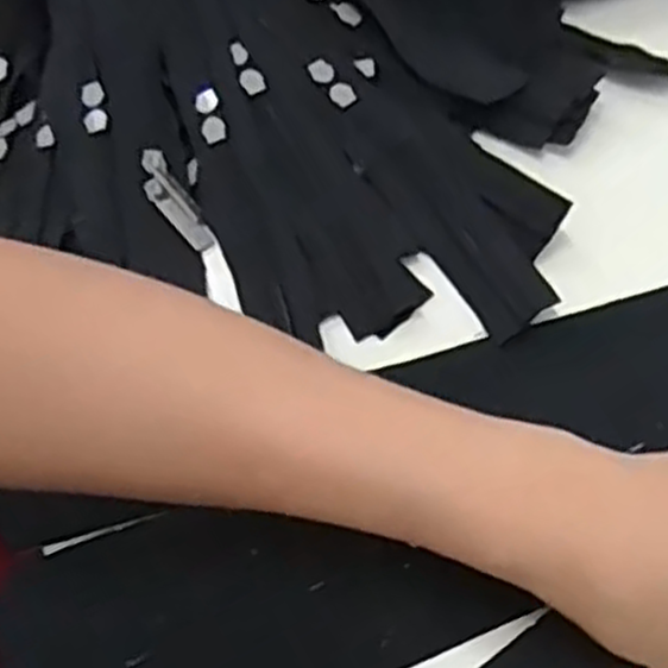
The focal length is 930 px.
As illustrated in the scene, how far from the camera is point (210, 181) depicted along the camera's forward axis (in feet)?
1.467

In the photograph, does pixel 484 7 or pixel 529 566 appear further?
pixel 484 7

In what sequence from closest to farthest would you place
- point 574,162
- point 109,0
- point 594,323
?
point 594,323
point 574,162
point 109,0

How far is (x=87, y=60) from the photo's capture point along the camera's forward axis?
47.7 cm

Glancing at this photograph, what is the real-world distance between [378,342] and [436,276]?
0.041 metres

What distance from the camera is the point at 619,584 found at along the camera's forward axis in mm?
243

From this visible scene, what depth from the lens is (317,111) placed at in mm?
453

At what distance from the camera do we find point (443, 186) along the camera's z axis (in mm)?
423

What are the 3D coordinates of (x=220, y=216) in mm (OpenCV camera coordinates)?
(-47, -49, 438)

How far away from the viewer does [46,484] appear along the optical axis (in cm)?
28.8

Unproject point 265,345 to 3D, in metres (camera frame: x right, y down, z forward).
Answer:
(-0.019, 0.004, 0.285)

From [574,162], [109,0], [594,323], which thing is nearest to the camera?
[594,323]

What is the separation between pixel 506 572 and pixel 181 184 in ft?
0.858

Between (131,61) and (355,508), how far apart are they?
0.278 m

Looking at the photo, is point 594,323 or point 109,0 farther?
point 109,0

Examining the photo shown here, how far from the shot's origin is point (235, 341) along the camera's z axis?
0.926 ft

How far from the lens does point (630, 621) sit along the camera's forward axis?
0.247 meters

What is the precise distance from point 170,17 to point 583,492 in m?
0.321

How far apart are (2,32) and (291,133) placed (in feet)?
0.535

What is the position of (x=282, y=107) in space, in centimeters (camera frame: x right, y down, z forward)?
(-2.0, -10.0, 45.7)

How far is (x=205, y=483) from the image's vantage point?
0.278m

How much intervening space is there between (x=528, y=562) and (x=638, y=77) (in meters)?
0.286
